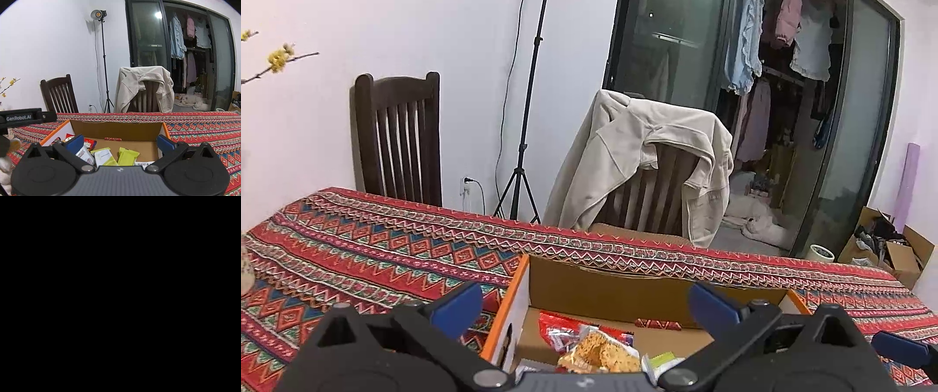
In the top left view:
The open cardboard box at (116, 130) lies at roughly 349 mm from the camera.
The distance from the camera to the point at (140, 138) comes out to 342 mm.
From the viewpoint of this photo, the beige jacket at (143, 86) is 1019 mm away.
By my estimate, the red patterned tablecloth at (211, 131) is 328 mm from the camera.
